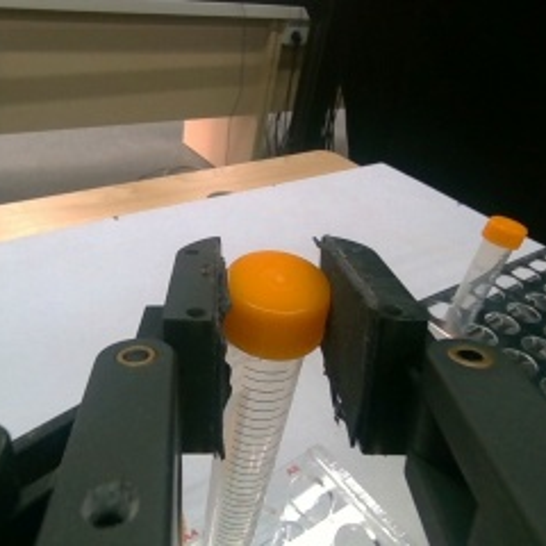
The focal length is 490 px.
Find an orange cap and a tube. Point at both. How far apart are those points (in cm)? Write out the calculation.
Orange cap: pixel (278, 287), depth ≈ 9.0 cm
Tube: pixel (276, 317), depth ≈ 8.8 cm
Gap in the image plane ≈ 0.5 cm
Depth gap = 9.0 - 8.8 = 0.2 cm
Straight-line distance = √(gap in the image plane² + depth gap²) = √(0.5² + 0.2²) = 0.5 cm
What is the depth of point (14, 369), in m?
0.31
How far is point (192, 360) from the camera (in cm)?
7.7
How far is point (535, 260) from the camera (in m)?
0.35
